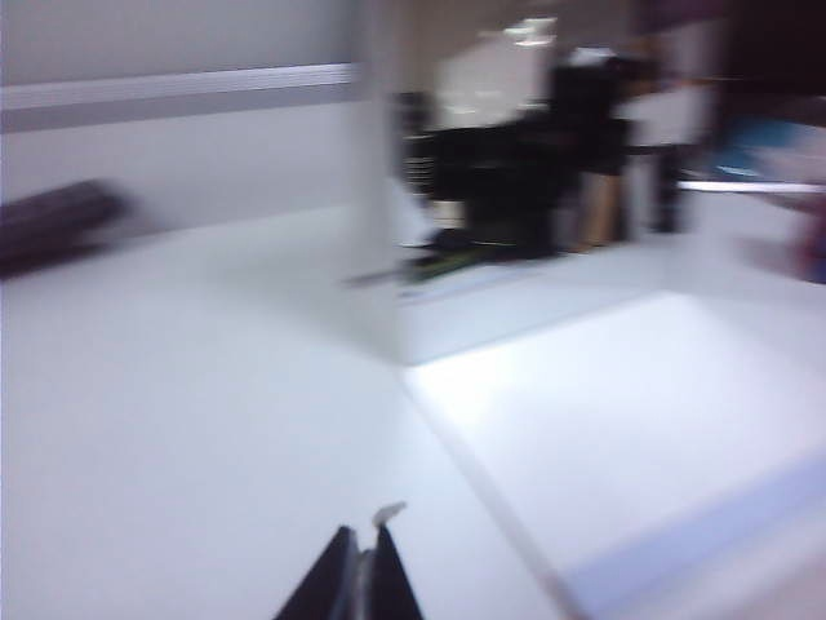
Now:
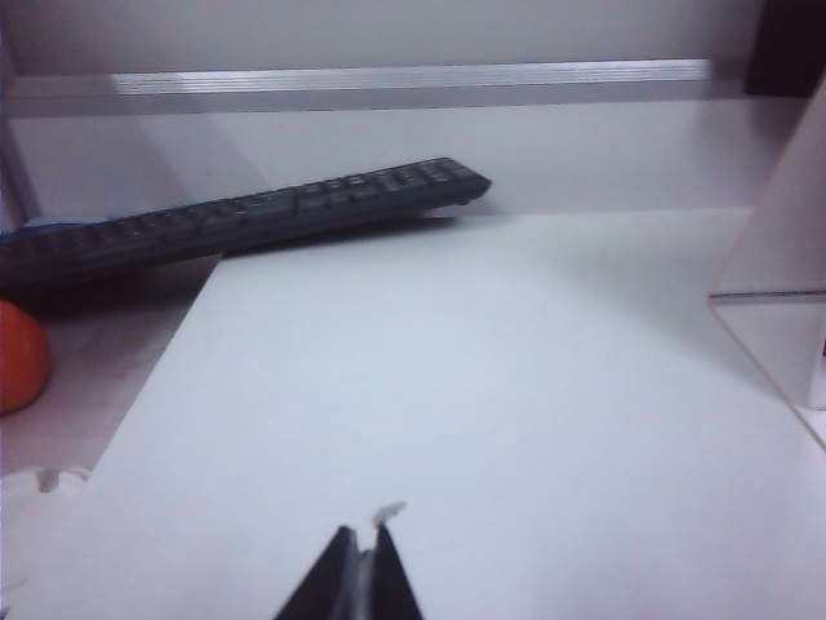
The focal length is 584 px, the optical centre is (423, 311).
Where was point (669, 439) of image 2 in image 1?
[284, 426]
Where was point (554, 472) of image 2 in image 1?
[162, 490]
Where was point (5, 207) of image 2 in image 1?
out of view
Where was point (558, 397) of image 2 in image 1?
[182, 412]
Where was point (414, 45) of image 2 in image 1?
[23, 61]
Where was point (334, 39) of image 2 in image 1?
out of view
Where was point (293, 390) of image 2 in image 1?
out of view
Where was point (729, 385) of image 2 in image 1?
[349, 362]
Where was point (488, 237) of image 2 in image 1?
[139, 257]
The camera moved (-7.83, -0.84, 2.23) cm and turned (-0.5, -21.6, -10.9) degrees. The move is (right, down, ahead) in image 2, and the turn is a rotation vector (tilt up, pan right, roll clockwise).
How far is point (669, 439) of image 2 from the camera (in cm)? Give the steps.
In image 1: (284, 426)
Lens distortion: small
Corrected for the turn = (284, 426) rotated by (0.5, 21.6, 10.9) degrees = (488, 411)
Disparity in x = 488 - 669 = -181 px
Pixels from centre = 488 - 423 = 65 px
Depth = (focal length * move right - pixels from centre * move ahead) / disparity = (584 * (-7.83) - 65 * 2.23) / (-181) = (-4572.72 - 144.95) / (-181) = -4717.67 / (-181) = 26.1 cm
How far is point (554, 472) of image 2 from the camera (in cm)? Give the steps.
In image 1: (162, 490)
Lens distortion: small
Corrected for the turn = (162, 490) rotated by (0.5, 21.6, 10.9) degrees = (372, 440)
Disparity in x = 372 - 554 = -182 px
Pixels from centre = 372 - 423 = -51 px
Depth = (focal length * move right - pixels from centre * move ahead) / disparity = (584 * (-7.83) - (-51) * 2.23) / (-182) = (-4572.72 - (-113.73)) / (-182) = -4458.99 / (-182) = 24.5 cm
